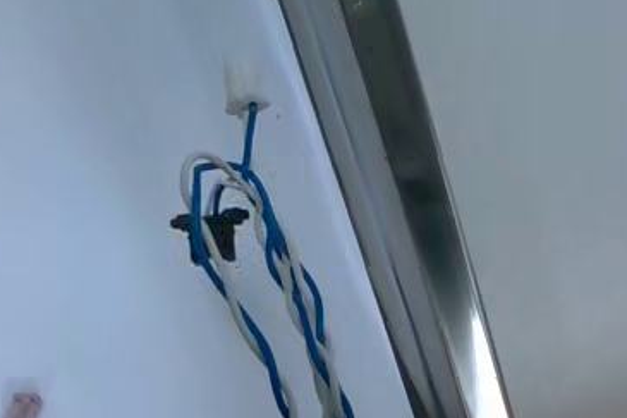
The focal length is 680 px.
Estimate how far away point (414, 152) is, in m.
0.151
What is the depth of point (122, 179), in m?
0.177
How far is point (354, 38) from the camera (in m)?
0.145
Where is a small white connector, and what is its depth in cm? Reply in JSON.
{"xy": [246, 85], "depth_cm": 17.3}
